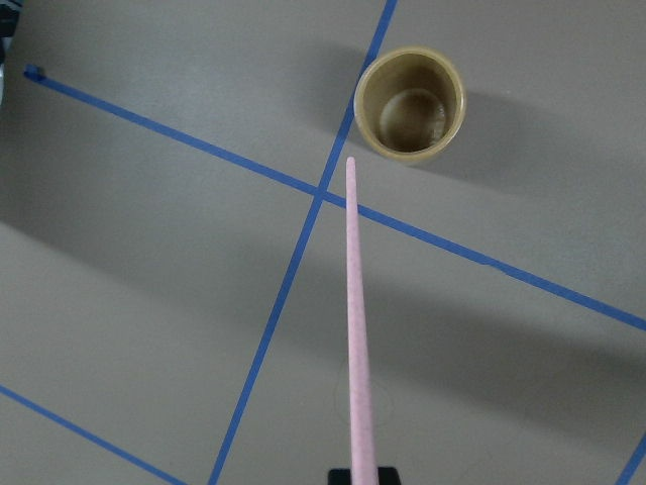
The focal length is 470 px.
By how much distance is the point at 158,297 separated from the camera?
54.1 cm

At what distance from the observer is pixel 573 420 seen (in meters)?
0.470

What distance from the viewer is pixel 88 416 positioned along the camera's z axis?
0.584 metres

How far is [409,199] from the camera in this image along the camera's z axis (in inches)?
18.59

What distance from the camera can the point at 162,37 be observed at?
49.8 cm

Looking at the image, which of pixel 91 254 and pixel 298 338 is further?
pixel 91 254

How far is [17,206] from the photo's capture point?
22.12 inches

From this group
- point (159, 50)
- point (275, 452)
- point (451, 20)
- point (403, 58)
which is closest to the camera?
point (403, 58)

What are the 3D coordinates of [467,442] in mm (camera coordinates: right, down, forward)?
(153, 213, 495)

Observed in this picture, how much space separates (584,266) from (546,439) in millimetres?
183

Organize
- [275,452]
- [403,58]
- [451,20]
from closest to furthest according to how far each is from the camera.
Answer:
[403,58]
[451,20]
[275,452]

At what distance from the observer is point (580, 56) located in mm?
425

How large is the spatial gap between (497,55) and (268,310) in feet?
1.135

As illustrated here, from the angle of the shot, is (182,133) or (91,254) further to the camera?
(91,254)

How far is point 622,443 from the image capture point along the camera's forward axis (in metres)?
0.463

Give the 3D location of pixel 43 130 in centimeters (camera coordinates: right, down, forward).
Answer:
(-32.6, -12.8, 54.1)

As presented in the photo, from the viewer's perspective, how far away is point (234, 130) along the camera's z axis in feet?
1.630

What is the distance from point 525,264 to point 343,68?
0.868 ft

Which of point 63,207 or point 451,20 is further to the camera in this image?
point 63,207

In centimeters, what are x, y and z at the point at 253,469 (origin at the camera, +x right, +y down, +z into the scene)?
(-8.3, 26.8, 54.8)

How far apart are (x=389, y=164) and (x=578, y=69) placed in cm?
19.1

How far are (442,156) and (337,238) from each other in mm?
135

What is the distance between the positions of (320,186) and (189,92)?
6.87 inches
